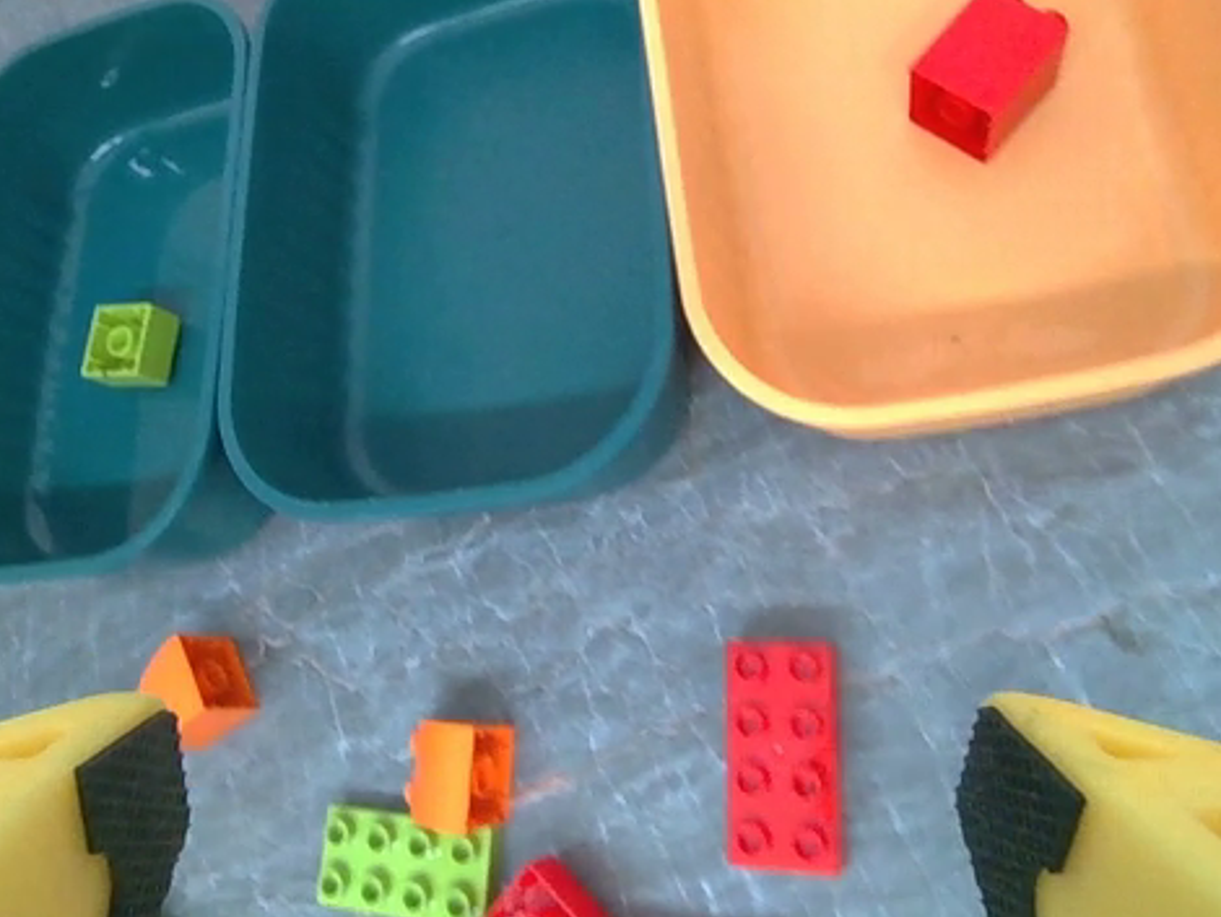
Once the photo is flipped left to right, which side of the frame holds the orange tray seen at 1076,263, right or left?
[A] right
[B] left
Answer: B
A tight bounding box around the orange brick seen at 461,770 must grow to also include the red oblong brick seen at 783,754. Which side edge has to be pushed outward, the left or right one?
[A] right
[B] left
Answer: A
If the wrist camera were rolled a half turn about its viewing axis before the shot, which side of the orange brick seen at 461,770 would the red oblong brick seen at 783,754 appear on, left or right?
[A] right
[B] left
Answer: B
